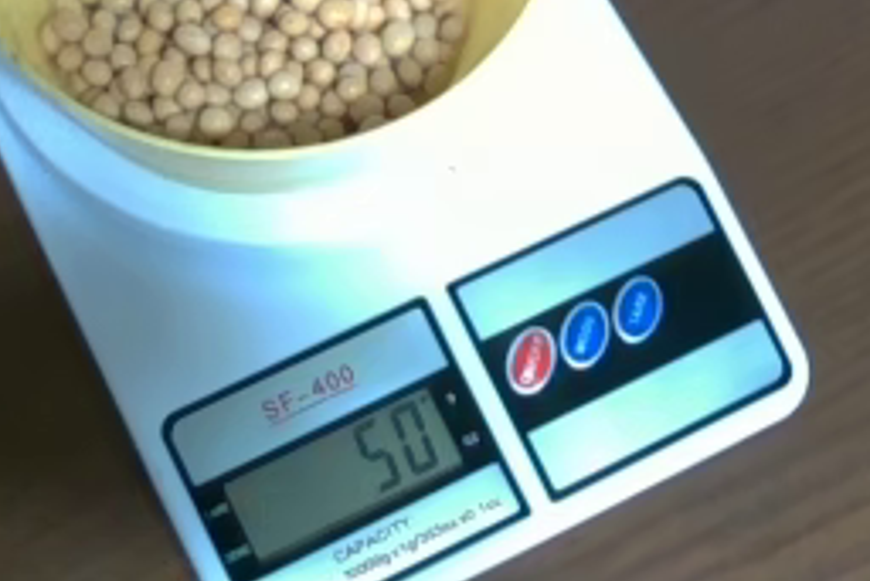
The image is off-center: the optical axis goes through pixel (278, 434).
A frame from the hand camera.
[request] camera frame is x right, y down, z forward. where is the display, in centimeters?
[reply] (2.3, 0.5, 24.9)
